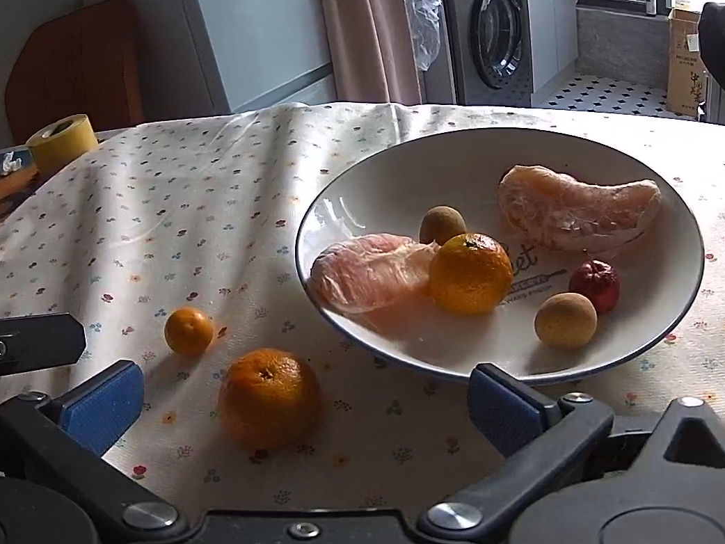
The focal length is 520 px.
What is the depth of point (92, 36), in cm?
105.1
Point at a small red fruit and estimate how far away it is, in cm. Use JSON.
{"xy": [594, 285], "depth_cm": 20.6}
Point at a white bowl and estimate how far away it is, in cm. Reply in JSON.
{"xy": [656, 269], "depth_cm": 20.6}
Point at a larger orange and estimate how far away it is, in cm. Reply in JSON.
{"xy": [270, 395], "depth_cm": 19.1}
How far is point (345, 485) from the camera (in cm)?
18.3
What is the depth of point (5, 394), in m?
0.259
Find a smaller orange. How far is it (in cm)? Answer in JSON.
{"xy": [188, 331], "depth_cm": 25.3}
